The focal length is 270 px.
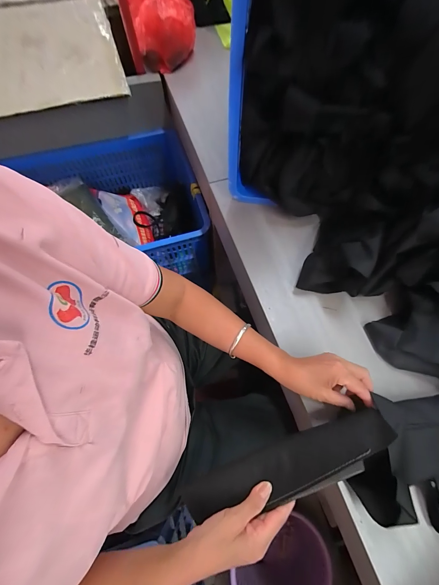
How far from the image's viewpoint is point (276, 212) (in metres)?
0.585

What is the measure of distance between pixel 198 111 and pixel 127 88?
0.190 meters

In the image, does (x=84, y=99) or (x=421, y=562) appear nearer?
(x=421, y=562)

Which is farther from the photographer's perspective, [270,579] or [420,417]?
[270,579]

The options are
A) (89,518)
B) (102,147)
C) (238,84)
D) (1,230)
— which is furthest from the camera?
(102,147)

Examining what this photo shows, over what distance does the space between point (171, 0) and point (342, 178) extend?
0.614m

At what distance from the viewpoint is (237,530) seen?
0.300 metres

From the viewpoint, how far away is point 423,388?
439 mm

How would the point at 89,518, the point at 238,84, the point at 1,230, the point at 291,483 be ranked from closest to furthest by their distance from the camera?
the point at 1,230 → the point at 89,518 → the point at 291,483 → the point at 238,84

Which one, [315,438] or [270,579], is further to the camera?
[270,579]

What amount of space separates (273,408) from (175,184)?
811 millimetres

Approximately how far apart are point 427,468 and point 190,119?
83.9 centimetres

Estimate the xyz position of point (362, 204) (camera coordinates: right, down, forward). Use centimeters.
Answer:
(27.1, -16.3, 48.8)

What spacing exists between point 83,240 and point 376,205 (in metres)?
0.478

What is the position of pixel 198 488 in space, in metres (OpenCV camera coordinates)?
(-0.026, 0.277, 0.368)

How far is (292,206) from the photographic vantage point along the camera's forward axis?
0.541 metres

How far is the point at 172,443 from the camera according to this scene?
433 millimetres

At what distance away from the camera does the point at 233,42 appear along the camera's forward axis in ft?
1.123

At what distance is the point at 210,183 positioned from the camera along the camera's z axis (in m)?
0.624

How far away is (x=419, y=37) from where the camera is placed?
0.354 m

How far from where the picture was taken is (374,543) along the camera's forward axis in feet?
1.170

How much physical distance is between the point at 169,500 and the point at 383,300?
20.68 inches

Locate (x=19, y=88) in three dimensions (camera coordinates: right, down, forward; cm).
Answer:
(-50.2, -51.5, 75.2)
